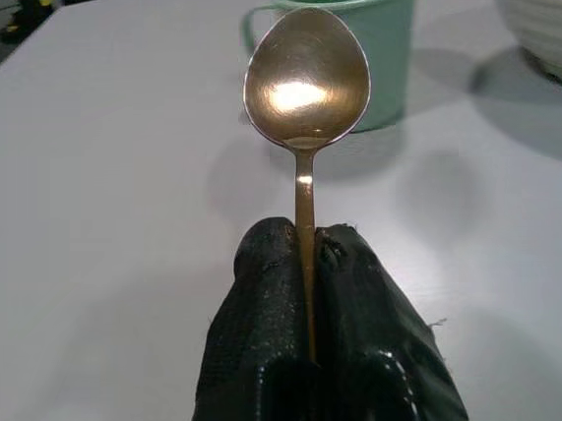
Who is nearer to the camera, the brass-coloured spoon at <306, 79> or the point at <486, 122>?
The brass-coloured spoon at <306, 79>
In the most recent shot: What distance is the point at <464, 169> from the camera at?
0.220 m
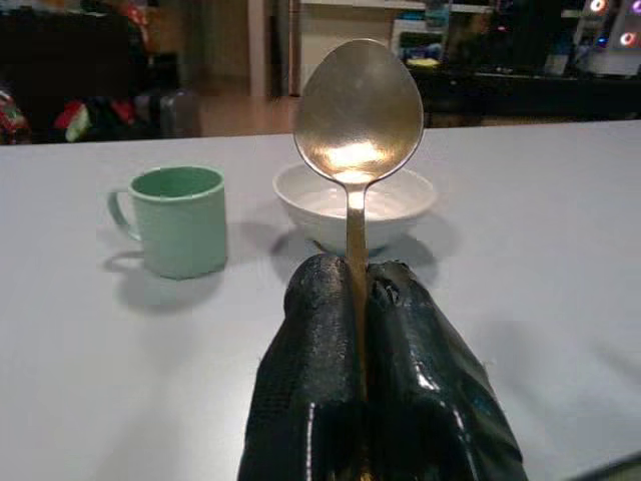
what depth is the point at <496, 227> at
0.474 m
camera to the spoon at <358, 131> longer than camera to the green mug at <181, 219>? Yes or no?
No
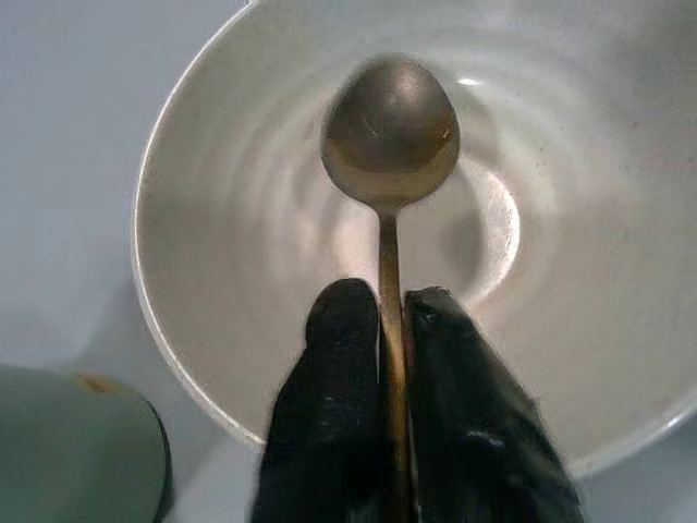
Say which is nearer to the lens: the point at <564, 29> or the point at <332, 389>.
The point at <332, 389>
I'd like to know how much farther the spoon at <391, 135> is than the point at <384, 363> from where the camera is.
0.041 m
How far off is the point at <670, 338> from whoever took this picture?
0.101 m
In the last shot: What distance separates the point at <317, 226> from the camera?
0.160 m
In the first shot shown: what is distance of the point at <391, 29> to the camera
0.212 m
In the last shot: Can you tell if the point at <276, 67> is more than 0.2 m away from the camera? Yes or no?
No
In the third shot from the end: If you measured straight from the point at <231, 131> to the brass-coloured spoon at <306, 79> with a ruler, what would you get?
0.154 m
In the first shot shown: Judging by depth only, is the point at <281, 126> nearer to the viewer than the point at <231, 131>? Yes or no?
Yes
